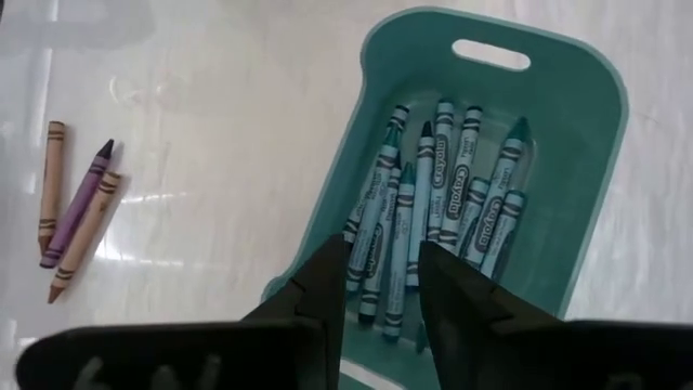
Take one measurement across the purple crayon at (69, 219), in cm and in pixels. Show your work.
Real size ≈ 9.2 cm
Edge pixels: (46, 267), (110, 140)
Size in pixels = sqrt((110 - 46)^2 + (267 - 140)^2) = 142 px
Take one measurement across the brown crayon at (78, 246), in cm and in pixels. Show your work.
Real size ≈ 9.2 cm
Edge pixels: (51, 302), (114, 174)
Size in pixels = sqrt((114 - 51)^2 + (302 - 174)^2) = 143 px
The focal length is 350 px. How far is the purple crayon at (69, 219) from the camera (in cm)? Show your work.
Depth = focal length * real size / size in pixels = 350 * 9.2 / 142 = 22.7 cm
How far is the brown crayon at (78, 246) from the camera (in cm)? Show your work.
Depth = focal length * real size / size in pixels = 350 * 9.2 / 143 = 22.5 cm
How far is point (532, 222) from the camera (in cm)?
16.5
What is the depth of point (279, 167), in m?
0.211
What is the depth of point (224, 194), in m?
0.215
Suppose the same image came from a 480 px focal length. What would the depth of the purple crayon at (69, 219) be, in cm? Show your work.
Depth = focal length * real size / size in pixels = 480 * 9.2 / 142 = 31.1 cm
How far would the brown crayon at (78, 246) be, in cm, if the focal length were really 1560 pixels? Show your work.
Depth = focal length * real size / size in pixels = 1560 * 9.2 / 143 = 100.4 cm
